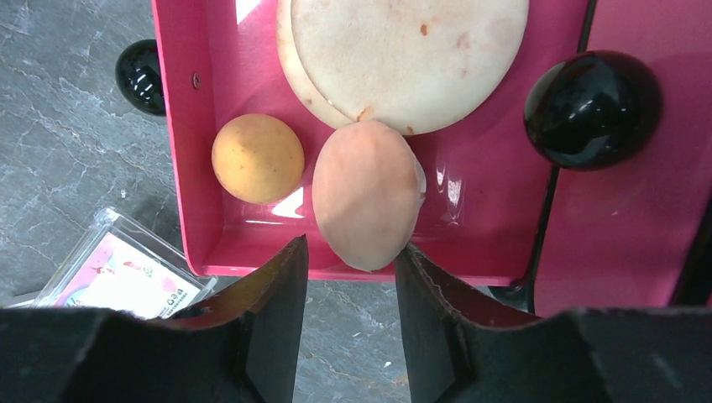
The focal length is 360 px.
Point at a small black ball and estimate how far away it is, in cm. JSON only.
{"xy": [594, 100], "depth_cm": 8.6}
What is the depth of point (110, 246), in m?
0.169
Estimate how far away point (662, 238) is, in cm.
8.6
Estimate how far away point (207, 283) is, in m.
0.184
